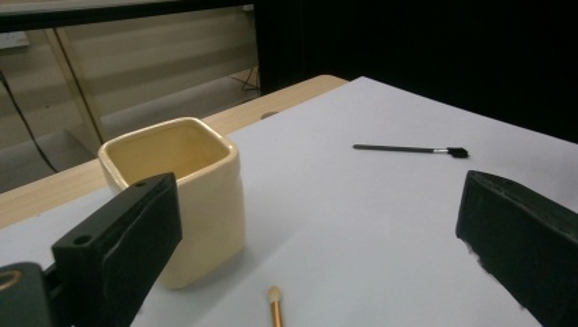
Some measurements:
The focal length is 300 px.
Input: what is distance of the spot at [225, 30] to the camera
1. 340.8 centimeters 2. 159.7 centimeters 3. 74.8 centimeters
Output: 2.
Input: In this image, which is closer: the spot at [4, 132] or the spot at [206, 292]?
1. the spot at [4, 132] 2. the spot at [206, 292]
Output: 2.
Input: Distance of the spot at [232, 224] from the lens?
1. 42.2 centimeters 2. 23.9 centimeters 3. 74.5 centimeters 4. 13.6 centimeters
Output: 2.
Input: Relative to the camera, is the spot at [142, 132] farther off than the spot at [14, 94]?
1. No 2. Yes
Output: 1.
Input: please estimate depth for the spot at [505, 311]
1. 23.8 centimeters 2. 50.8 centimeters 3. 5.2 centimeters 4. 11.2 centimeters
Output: 1.
